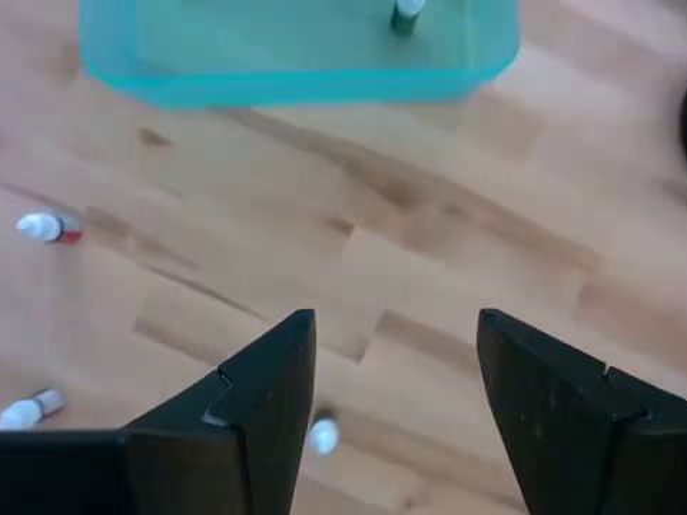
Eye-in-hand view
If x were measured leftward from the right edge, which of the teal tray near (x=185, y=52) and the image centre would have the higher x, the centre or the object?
the object
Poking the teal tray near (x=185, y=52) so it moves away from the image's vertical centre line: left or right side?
right
